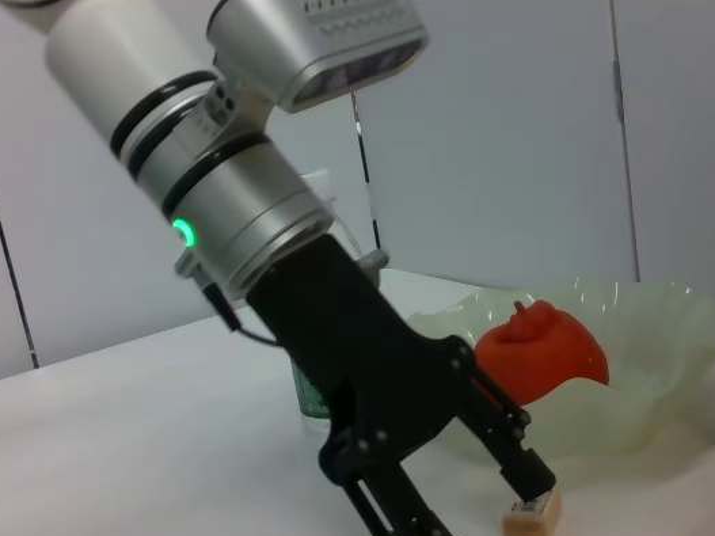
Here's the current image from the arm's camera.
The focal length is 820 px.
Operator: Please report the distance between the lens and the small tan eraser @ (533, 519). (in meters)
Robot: 0.391m.
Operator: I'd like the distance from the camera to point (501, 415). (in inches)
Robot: 14.1in.
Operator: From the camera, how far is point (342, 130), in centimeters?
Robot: 97.3cm.
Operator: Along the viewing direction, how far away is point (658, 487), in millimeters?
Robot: 422mm.
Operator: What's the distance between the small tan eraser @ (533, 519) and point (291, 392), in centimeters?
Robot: 29.3cm.
